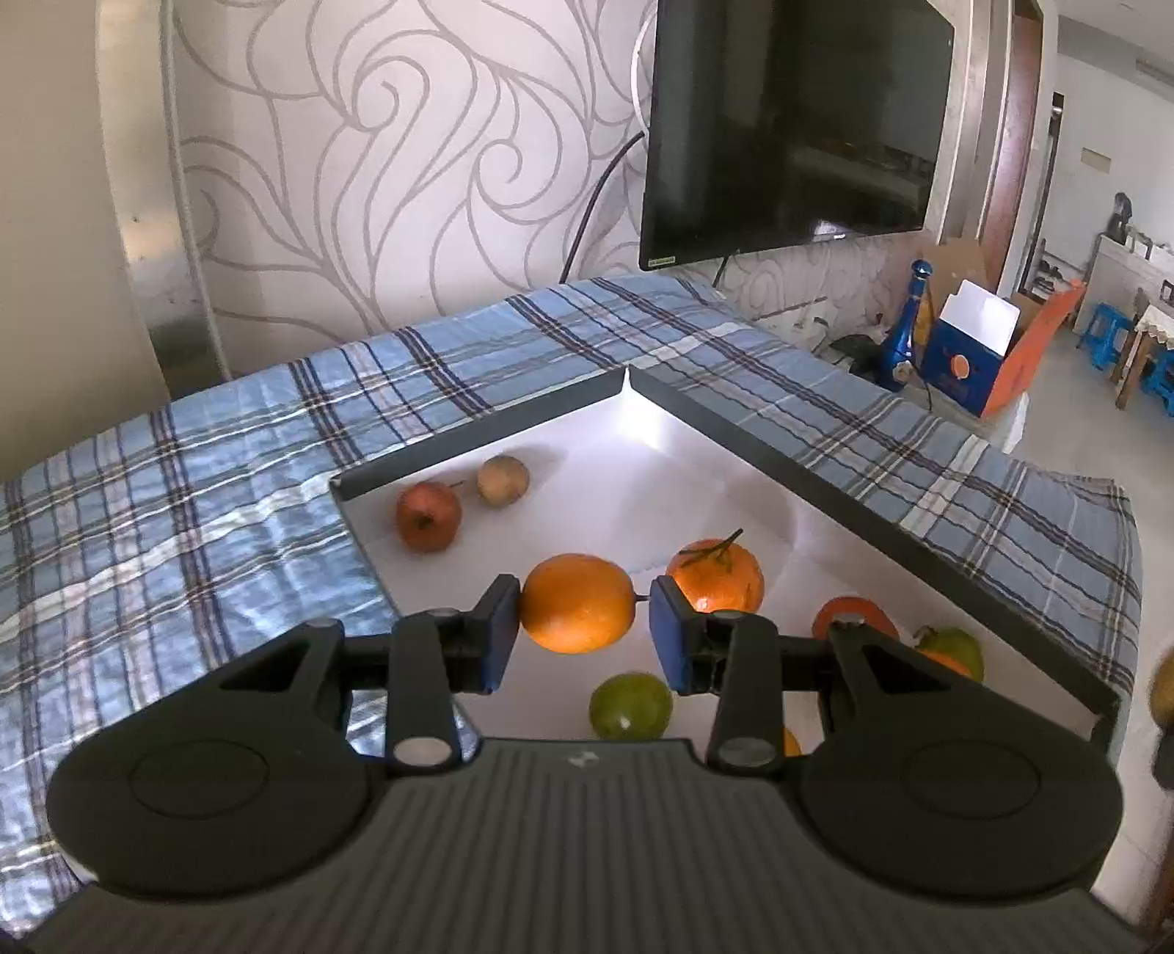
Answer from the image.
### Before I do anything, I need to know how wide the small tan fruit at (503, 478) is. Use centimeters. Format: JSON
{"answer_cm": 2.5}

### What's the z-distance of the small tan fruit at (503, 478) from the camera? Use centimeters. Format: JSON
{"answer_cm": 25.9}

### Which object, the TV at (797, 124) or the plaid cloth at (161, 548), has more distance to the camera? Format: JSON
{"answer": "TV"}

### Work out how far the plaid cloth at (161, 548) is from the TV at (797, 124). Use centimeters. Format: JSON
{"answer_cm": 83.0}

